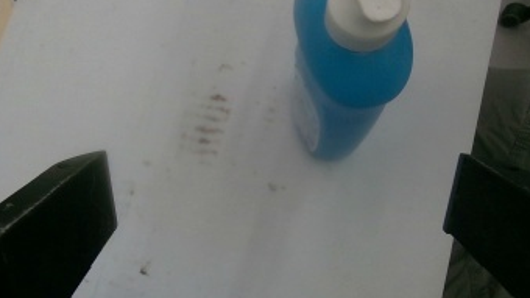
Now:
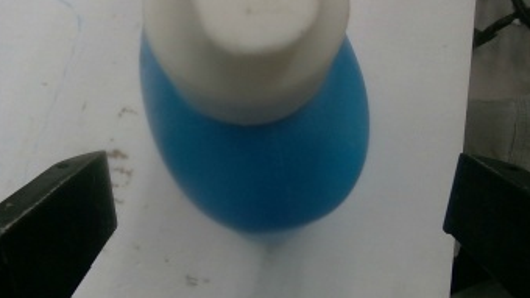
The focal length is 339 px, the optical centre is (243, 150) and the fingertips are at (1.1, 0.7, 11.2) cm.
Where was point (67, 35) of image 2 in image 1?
[178, 8]
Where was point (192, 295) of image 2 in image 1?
[272, 198]
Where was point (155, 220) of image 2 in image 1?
[246, 145]
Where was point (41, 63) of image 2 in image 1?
[159, 29]
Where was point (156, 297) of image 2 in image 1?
[247, 198]
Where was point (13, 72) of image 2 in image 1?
[139, 36]
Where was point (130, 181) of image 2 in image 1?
[228, 117]
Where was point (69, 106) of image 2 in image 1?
[182, 62]
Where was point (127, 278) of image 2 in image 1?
[225, 184]
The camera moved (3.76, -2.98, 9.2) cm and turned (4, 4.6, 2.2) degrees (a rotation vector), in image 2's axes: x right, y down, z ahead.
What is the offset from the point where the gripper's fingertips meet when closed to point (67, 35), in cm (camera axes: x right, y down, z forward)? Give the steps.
Same point in image 1: (178, 8)
Lens distortion: small
Without the rotation = (178, 8) rotated by (-4, -4.6, -2.2) degrees = (146, 36)
Disparity in x = 146 - 67 = 79 px
Pixels from centre = 146 - 243 = -97 px
Depth = (focal length × move right - pixels from centre × move ahead) / disparity = (339 × 3.76 - (-97) × 9.2) / 79 = (1274.64 - (-892.4)) / 79 = 2167.04 / 79 = 27.4 cm
Right of the camera ≈ -14.4 cm
Down from the camera ≈ -9.4 cm
Offset = (right, down, depth) - fingertips = (-14.4, -9.4, 27.4) - (1.1, 0.7, 11.2) = (-15.5, -10.1, 16.2) cm
Would closing now pinch that exact spot? no
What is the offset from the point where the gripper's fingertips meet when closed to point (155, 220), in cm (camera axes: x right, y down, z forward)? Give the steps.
Same point in image 1: (246, 145)
Lens distortion: small
Without the rotation = (246, 145) rotated by (-4, -4.6, -2.2) degrees = (219, 169)
Disparity in x = 219 - 155 = 64 px
Pixels from centre = 219 - 243 = -24 px
Depth = (focal length × move right - pixels from centre × move ahead) / disparity = (339 × 3.76 - (-24) × 9.2) / 64 = (1274.64 - (-220.8)) / 64 = 1495.44 / 64 = 23.4 cm
Right of the camera = (x - centre x) × depth / focal length = (155 - 243) × 23.4 / 339 = -6.1 cm
Down from the camera = (y - centre y) × depth / focal length = (220 - 150) × 23.4 / 339 = 4.8 cm
Offset = (right, down, depth) - fingertips = (-6.1, 4.8, 23.4) - (1.1, 0.7, 11.2) = (-7.2, 4.1, 12.2) cm
Would closing now pinch that exact spot? no
